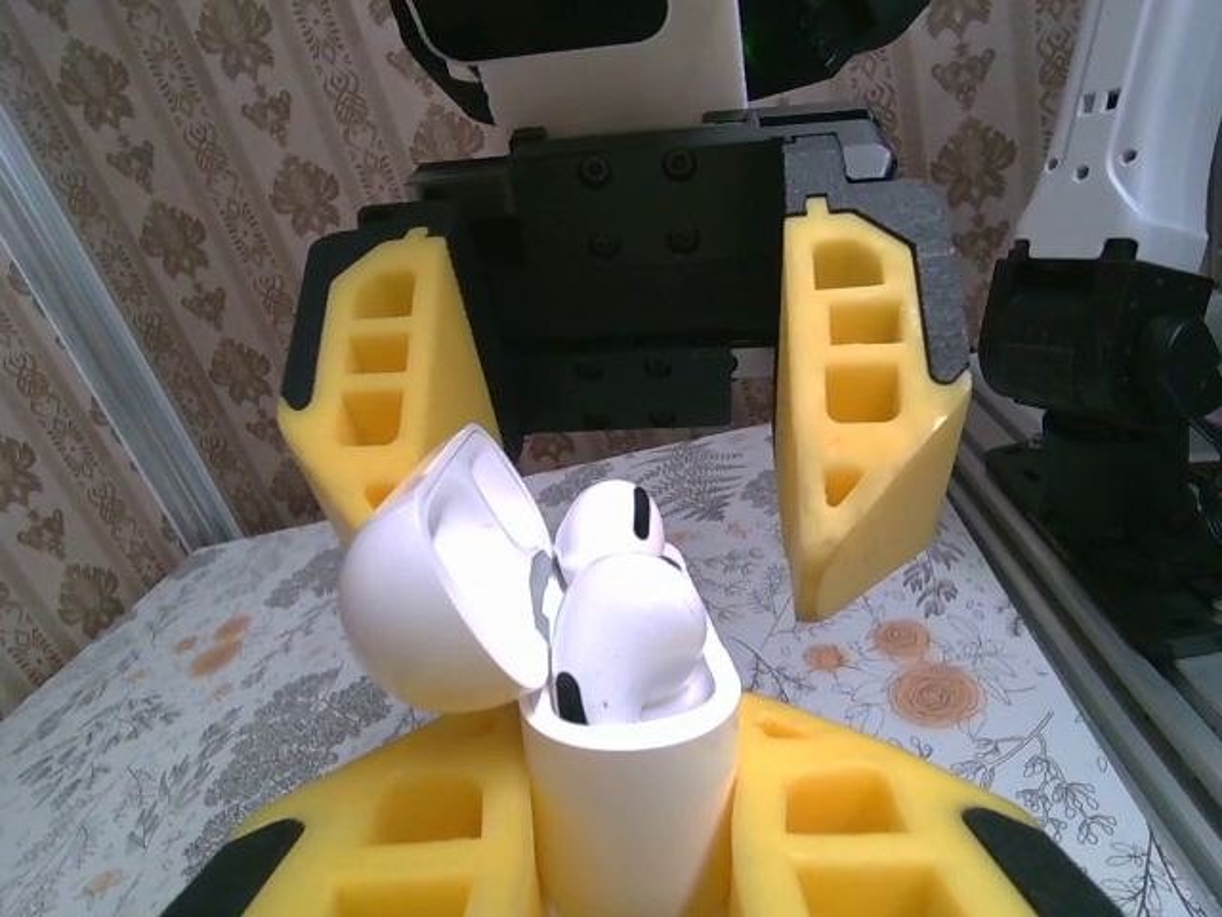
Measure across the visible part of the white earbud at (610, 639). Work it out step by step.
Real span ≈ 1.5 cm
Edge pixels: (551, 641), (706, 636)
Apparent span = sqrt((706 - 551)^2 + (641 - 636)^2) = 155 px
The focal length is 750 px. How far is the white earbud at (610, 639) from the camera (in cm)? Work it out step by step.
Depth = focal length * real span / apparent span = 750 * 1.5 / 155 = 7.3 cm
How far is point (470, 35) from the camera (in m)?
0.121
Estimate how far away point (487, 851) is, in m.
0.061
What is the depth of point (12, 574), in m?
0.613
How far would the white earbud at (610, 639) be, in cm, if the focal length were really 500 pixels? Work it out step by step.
Depth = focal length * real span / apparent span = 500 * 1.5 / 155 = 4.8 cm
